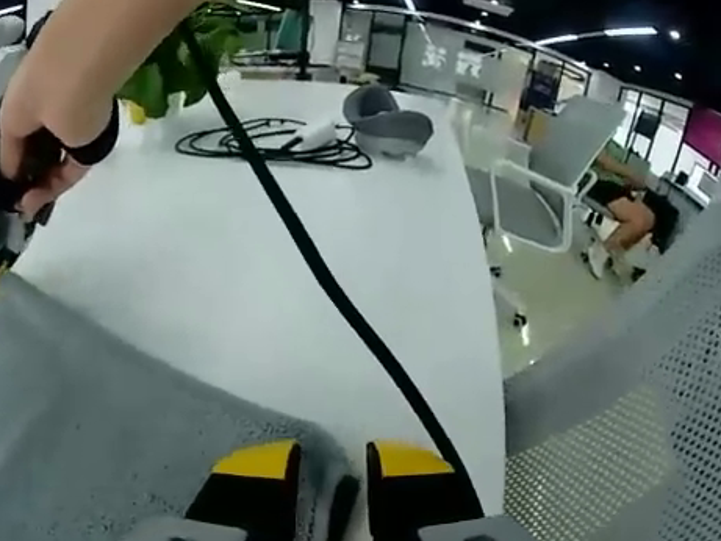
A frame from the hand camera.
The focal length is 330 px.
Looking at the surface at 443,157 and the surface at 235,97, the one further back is the surface at 235,97.
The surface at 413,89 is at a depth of 5398 millimetres.
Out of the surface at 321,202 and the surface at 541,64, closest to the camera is the surface at 321,202.
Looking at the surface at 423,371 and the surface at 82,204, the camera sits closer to the surface at 423,371.
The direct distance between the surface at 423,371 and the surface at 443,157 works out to 445 millimetres.
